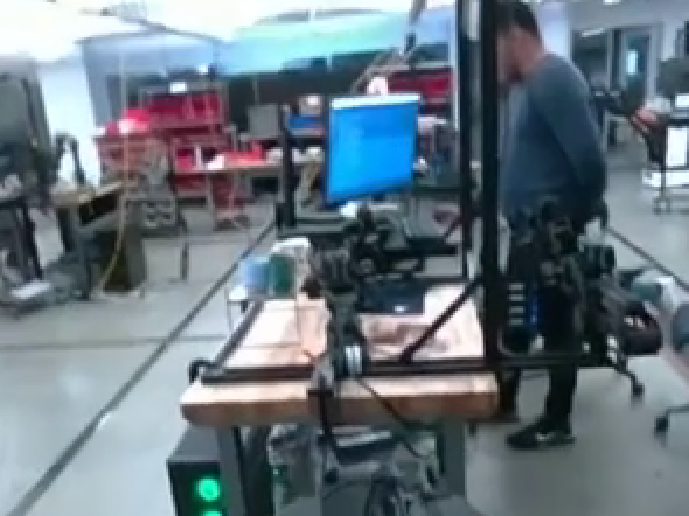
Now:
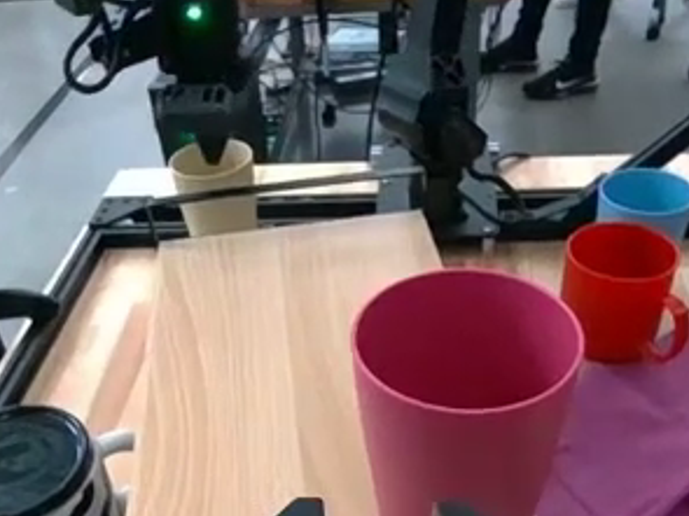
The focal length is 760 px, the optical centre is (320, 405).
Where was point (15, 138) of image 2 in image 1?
[37, 482]
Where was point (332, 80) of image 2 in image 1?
[334, 442]
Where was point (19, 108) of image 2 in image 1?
[44, 451]
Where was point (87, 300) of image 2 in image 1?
out of view
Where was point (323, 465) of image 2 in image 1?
out of view
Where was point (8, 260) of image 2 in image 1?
out of view
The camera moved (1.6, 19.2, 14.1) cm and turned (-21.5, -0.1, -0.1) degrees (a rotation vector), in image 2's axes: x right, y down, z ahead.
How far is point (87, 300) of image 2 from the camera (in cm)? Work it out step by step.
In image 1: out of view, so can't triangulate
Depth by eye ≈ 76.1 cm
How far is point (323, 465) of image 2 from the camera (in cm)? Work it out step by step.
In image 1: out of view, so can't triangulate
Depth by eye ≈ 38.0 cm
